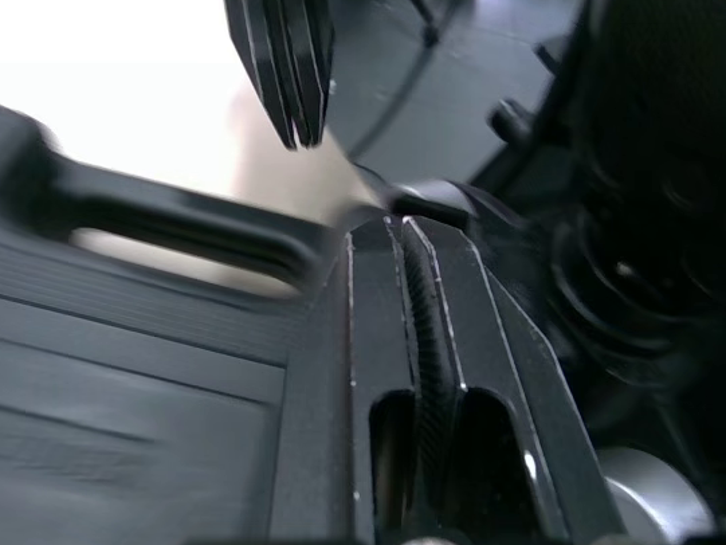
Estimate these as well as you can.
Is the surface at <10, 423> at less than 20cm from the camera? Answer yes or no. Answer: yes
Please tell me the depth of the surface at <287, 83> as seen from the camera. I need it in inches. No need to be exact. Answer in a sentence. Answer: The surface at <287, 83> has a depth from the camera of 7in.
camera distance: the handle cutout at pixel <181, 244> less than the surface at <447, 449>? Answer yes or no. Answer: no
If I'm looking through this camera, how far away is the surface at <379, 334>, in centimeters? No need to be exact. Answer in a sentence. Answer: The distance from the camera to the surface at <379, 334> is 6cm.
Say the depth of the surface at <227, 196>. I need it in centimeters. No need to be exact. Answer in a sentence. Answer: Looking through the camera, the surface at <227, 196> is about 23cm away.
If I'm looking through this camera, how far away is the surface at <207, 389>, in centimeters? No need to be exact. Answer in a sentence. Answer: From where the picture was taken, the surface at <207, 389> is about 16cm away.
